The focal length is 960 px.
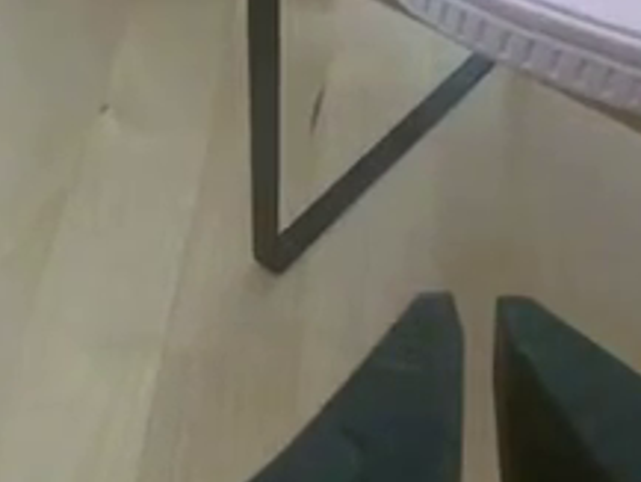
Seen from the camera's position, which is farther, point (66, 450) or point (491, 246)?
point (491, 246)

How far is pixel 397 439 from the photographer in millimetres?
71

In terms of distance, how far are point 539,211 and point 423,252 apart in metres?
0.053

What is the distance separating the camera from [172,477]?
0.971 feet

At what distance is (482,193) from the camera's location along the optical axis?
1.239 feet

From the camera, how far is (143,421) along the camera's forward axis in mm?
308

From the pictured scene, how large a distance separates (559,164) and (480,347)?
100mm

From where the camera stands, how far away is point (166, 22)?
438mm

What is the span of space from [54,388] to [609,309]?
0.193 metres

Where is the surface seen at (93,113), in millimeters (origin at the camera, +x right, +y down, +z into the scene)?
(-92, -52, 396)

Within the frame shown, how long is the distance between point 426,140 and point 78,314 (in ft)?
0.510

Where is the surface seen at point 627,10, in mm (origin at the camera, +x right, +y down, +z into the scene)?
(57, -43, 172)

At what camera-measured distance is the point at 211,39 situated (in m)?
0.431

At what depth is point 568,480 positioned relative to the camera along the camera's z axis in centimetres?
7.8

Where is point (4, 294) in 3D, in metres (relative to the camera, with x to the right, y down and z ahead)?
(-0.107, 0.018, 0.337)

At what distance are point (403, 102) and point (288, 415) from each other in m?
0.160

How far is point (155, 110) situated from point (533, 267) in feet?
0.547

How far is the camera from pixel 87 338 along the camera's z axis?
327 mm

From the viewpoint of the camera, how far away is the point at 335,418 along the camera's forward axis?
2.97 inches
